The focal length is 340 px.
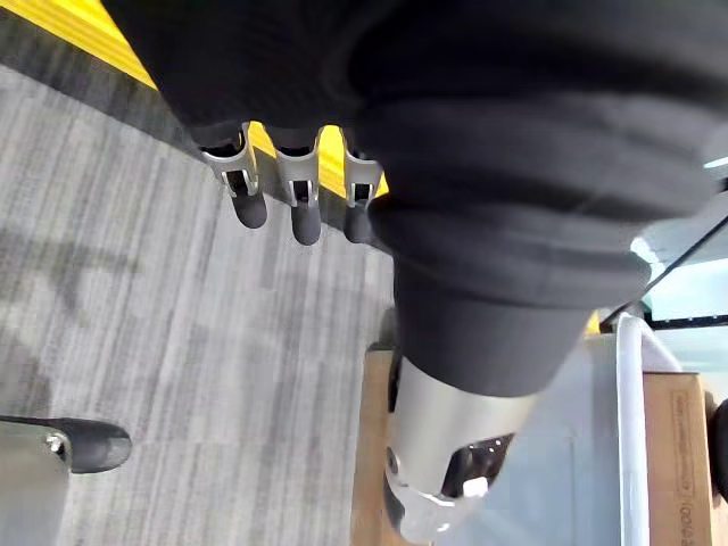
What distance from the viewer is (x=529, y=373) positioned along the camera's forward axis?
72 mm

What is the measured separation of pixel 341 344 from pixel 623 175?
28.74 inches

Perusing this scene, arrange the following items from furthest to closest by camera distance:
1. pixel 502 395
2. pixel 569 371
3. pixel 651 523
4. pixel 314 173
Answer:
pixel 569 371
pixel 651 523
pixel 314 173
pixel 502 395

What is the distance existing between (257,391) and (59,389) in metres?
0.274

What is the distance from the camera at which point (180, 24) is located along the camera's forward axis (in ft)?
0.200

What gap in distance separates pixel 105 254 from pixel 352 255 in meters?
0.458

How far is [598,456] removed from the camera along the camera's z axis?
16.99 inches

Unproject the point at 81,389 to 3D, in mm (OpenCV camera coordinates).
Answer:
(-403, 145, 479)

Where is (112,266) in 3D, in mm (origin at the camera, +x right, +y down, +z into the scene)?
(-387, -27, 515)

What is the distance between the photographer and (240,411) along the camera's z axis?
60.5 cm

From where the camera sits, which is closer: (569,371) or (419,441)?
(419,441)

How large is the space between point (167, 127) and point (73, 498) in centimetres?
56.7

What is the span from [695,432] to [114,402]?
0.743m

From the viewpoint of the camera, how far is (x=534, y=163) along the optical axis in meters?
0.048

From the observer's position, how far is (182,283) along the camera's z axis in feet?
1.874

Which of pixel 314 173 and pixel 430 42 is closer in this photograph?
pixel 430 42

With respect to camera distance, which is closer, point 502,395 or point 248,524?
point 502,395

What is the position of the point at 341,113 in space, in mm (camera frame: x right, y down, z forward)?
(-6, -35, 71)

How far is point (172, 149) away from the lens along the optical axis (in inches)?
23.01

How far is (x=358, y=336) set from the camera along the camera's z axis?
0.792 m

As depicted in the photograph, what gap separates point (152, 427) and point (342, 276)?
0.437 meters

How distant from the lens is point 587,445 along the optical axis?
0.445 metres

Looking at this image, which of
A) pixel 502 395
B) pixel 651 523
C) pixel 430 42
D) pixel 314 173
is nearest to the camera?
pixel 430 42
